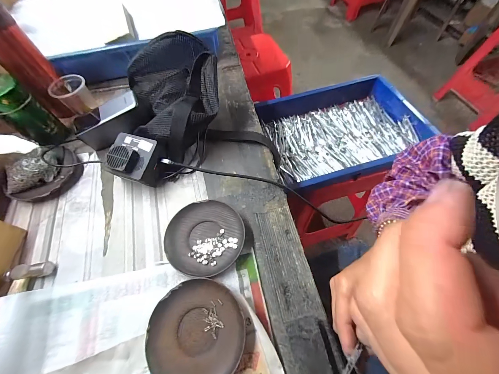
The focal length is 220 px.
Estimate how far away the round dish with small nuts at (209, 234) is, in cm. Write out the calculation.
Edges: (163, 238), (245, 238)
True span parallel to the image plane ≈ 12.4 cm
Apparent span = 245 - 163 = 82 px
Depth = focal length × true span / apparent span = 220 × 12.4 / 82 = 33.3 cm
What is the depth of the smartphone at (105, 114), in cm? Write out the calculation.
Edges: (74, 127), (135, 97)
True span parallel to the image plane ≈ 12.9 cm
Apparent span = √((135 - 74)² + (127 - 97)²) = 68 px
Depth = focal length × true span / apparent span = 220 × 12.9 / 68 = 41.7 cm
